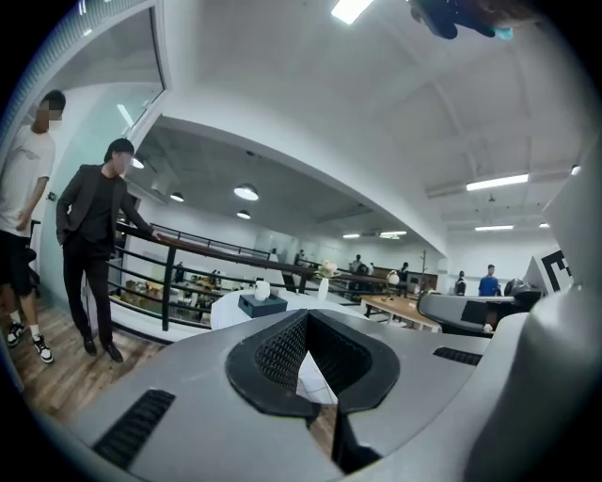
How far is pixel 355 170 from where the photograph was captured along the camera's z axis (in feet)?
6.168

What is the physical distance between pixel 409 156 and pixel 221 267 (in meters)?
7.420

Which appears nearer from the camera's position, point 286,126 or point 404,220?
point 286,126

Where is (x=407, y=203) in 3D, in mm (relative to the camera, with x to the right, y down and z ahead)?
(2164, -768, 2575)

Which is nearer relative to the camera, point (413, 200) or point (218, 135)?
point (218, 135)

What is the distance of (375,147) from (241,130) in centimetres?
229.2

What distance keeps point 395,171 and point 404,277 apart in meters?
2.555

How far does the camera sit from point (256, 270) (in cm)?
628.3

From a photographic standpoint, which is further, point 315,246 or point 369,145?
point 315,246

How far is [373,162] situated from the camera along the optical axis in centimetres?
214.3

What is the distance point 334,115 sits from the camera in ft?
5.894

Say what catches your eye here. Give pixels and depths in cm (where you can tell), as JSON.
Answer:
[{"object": "white shirt", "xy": [23, 188]}, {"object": "cup", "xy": [262, 289], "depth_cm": 69.9}, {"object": "dark railing", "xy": [168, 282]}]

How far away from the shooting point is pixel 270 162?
3.352m

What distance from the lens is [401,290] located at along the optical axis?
2791 mm

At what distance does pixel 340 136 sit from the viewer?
6.025ft

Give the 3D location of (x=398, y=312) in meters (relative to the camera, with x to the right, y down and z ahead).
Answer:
(0.985, 0.761, 1.253)

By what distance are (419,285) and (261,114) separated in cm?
413.5

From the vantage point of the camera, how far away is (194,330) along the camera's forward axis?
3.499 ft
